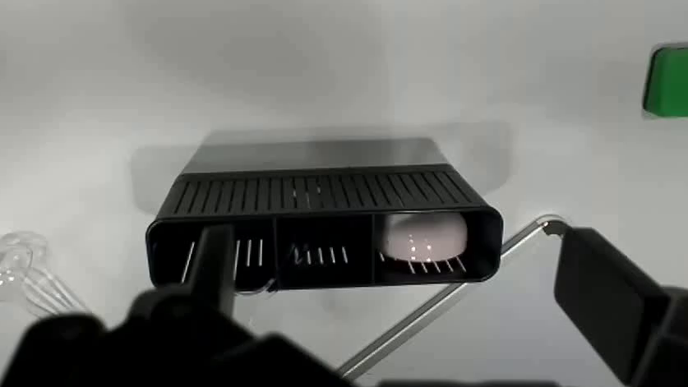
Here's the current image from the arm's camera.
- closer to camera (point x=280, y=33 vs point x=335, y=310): point x=280, y=33
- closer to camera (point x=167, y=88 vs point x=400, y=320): point x=167, y=88
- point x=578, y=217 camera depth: 23.1 inches
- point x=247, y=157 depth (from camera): 20.8 inches
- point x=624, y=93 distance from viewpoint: 21.5 inches
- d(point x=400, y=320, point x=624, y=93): 11.3 inches
